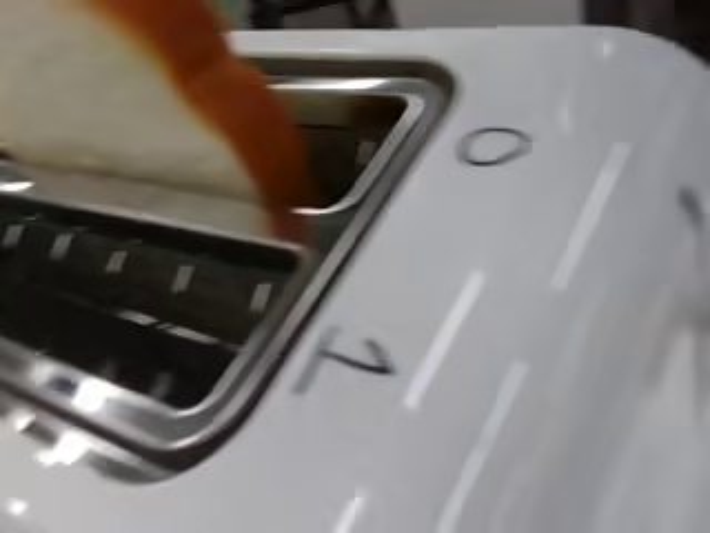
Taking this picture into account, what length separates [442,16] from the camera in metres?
1.204

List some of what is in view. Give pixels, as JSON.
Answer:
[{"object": "bread", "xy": [134, 109]}]
